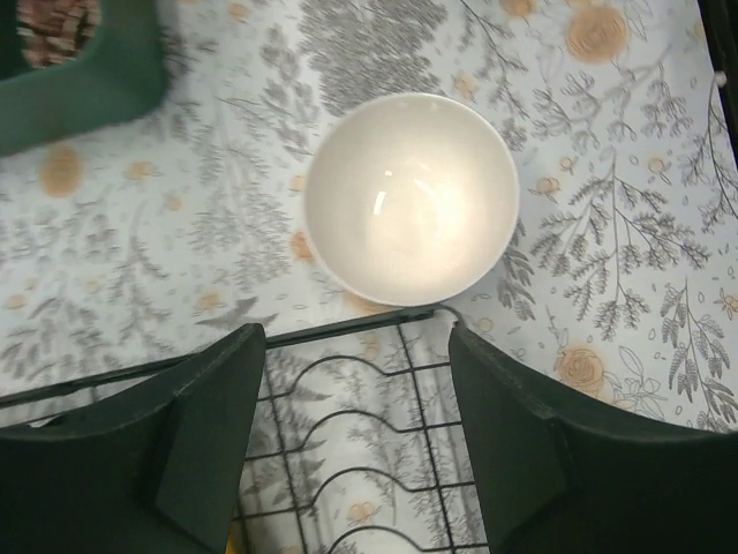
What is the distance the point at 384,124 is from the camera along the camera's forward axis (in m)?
0.261

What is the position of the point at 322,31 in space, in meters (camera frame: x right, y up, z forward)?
(-0.027, 0.182, 0.327)

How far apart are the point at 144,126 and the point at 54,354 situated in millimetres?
188

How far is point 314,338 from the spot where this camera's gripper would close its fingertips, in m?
0.129

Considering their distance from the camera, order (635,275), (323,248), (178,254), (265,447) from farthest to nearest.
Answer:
(178,254) → (265,447) → (635,275) → (323,248)

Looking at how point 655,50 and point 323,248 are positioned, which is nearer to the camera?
point 323,248

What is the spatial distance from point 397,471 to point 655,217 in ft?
0.762

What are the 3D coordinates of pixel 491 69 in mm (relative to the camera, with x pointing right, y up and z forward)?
(90, 144, 306)

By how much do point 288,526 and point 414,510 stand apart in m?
0.086

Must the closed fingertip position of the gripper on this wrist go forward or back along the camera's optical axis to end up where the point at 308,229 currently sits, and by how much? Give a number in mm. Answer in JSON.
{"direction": "forward", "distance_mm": 103}

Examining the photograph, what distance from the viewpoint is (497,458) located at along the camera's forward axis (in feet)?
0.323

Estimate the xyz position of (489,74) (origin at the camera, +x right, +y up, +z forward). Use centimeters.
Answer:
(8.8, 14.1, 30.7)

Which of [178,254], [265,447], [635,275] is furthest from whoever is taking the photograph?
[178,254]

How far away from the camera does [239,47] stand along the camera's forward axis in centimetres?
33.7

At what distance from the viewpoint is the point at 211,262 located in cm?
32.7

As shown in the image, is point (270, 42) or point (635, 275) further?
point (270, 42)

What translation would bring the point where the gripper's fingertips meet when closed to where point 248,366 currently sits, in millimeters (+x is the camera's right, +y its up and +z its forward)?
(-31, -7, -19)

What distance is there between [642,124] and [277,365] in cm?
28.9

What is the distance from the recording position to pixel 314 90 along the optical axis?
32.5 cm

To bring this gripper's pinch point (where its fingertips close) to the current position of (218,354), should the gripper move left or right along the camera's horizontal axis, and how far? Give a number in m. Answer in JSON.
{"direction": "left", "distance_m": 0.034}

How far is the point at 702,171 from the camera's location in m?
0.281

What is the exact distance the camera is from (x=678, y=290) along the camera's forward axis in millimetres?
278

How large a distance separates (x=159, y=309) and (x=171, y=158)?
0.113 m

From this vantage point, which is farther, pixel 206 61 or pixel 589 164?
pixel 206 61

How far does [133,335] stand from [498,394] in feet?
1.009

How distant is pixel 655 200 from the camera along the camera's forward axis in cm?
28.4

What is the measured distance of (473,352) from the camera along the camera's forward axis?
0.391 ft
